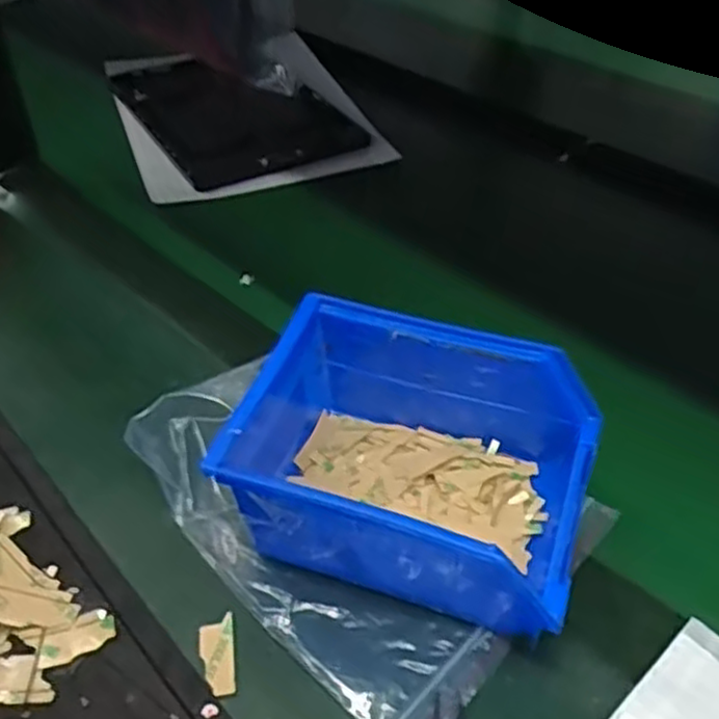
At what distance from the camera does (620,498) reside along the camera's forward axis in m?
0.36

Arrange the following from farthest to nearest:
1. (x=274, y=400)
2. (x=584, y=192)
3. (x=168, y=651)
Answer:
(x=584, y=192) → (x=274, y=400) → (x=168, y=651)

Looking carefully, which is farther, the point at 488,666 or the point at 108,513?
the point at 108,513

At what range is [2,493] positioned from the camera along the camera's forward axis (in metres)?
0.38

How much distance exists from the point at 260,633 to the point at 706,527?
21.3 cm

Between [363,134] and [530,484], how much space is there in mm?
418

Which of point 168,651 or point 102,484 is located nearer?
point 168,651

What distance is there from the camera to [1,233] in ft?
2.09

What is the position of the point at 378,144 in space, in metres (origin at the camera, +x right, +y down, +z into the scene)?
(0.017, -0.186, 0.664)

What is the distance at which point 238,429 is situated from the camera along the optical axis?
0.30 m

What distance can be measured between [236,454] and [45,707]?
121mm

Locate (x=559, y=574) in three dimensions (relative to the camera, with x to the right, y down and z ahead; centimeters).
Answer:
(7.7, 8.2, 29.4)

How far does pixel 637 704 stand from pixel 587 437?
0.11 m

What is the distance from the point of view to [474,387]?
0.35 m

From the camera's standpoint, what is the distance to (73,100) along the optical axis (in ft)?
2.47

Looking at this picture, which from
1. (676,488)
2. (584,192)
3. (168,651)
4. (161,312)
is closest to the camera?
(168,651)

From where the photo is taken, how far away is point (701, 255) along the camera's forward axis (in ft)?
1.84

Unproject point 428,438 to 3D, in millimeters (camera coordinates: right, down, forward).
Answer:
(34, 39, 379)

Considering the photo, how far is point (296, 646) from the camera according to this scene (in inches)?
12.19

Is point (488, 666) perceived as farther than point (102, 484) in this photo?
No

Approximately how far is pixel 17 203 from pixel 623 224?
0.49 meters

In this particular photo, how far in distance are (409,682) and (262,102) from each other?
1.889 ft

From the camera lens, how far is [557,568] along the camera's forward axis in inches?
11.61
